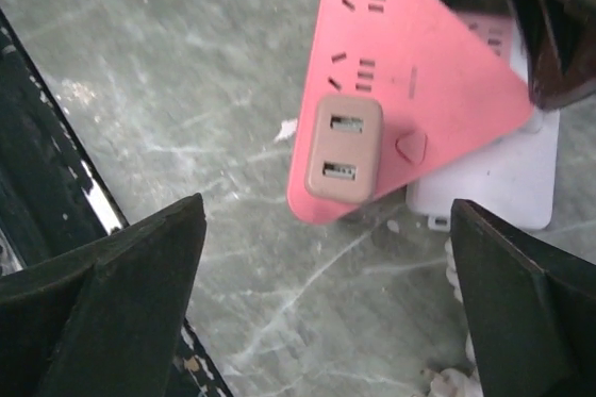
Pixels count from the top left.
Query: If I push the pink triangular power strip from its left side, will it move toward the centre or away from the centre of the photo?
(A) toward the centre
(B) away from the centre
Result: B
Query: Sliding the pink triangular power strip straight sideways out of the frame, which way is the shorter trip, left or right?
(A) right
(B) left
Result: A
